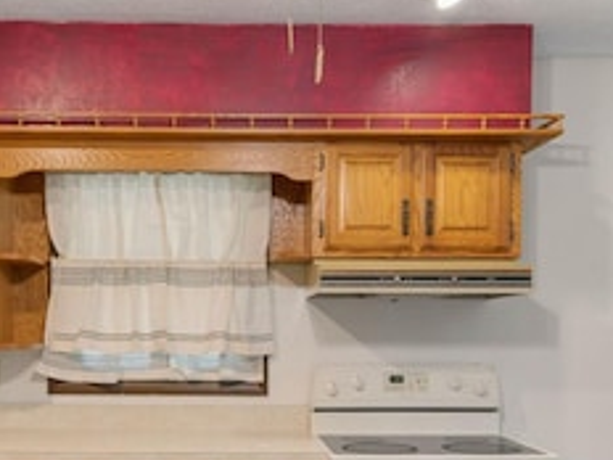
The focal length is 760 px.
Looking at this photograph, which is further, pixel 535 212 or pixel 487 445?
pixel 535 212

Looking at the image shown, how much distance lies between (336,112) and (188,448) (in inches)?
56.1

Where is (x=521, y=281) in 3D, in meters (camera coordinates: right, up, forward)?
(0.77, -0.20, 2.89)

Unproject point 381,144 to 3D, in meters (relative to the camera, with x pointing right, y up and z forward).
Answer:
(0.26, 0.30, 2.95)

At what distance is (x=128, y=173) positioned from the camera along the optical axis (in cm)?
303

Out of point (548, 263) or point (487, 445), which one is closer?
point (487, 445)

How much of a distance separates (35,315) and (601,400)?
7.97 ft

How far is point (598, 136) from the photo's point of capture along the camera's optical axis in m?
3.48

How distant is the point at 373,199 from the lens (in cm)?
292

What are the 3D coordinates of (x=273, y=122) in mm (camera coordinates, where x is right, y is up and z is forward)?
(-144, 404, 3039)

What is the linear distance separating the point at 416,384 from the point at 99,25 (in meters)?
1.91

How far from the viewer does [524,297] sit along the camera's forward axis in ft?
11.0

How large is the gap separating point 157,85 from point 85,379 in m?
1.22

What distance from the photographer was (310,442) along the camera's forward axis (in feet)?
9.16

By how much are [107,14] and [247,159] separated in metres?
0.77

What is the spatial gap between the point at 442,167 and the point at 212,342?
1115mm

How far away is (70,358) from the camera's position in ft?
9.87

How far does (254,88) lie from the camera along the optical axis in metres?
3.07

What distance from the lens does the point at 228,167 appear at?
288 cm

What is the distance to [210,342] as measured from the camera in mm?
3044
